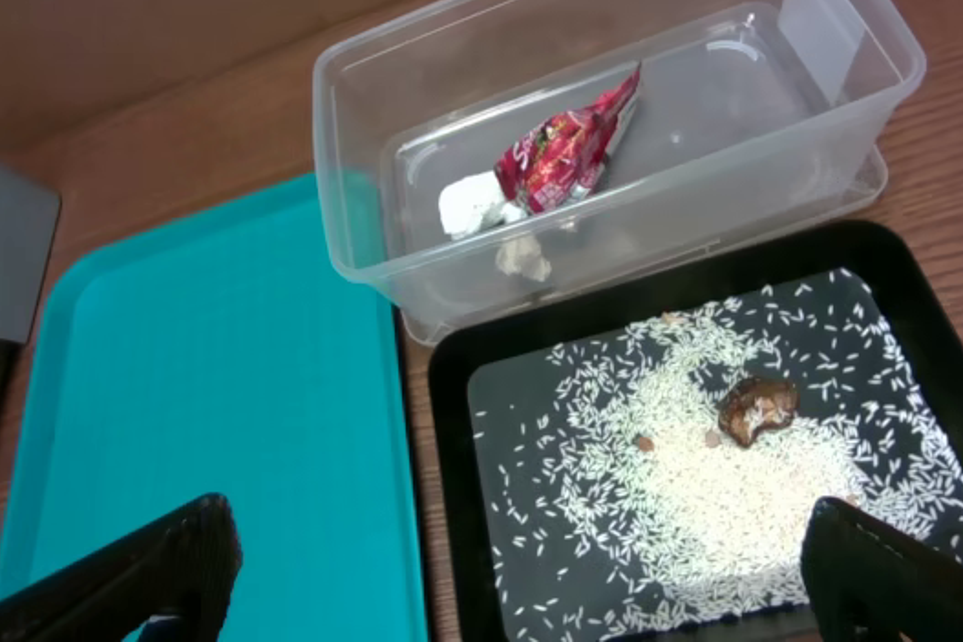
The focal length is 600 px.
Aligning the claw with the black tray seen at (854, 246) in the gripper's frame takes 18.9 cm right and 3.4 cm down.
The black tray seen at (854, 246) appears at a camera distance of 33.4 cm.
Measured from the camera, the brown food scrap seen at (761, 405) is 31.5 cm away.
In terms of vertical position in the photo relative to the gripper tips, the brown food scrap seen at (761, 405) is further up.
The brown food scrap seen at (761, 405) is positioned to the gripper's right.
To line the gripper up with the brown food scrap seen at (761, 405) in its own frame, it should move 12.8 cm right and 10.5 cm down.
